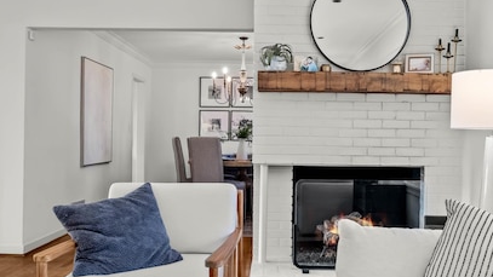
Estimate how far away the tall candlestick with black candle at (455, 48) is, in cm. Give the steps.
Opposite edges: (459, 28), (451, 66)
True size ≈ 27.8 cm
Apparent size = √((459 − 451)² + (66 − 28)²) = 39 px
Focal length ≈ 550 px
Depth = focal length × true size / apparent size = 550 × 27.8 / 39 = 392.1 cm
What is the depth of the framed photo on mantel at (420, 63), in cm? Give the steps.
Opposite edges: (404, 63), (433, 63)
True size ≈ 21.2 cm
Apparent size = 433 − 404 = 29 px
Depth = focal length × true size / apparent size = 550 × 21.2 / 29 = 402.1 cm
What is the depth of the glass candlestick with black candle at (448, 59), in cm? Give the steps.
Opposite edges: (447, 42), (453, 71)
True size ≈ 21.1 cm
Apparent size = √((453 − 447)² + (71 − 42)²) = 30 px
Depth = focal length × true size / apparent size = 550 × 21.1 / 30 = 386.8 cm
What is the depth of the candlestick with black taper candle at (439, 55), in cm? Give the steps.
Opposite edges: (440, 38), (440, 73)
True size ≈ 25.4 cm
Apparent size = 73 − 38 = 35 px
Depth = focal length × true size / apparent size = 550 × 25.4 / 35 = 399.1 cm
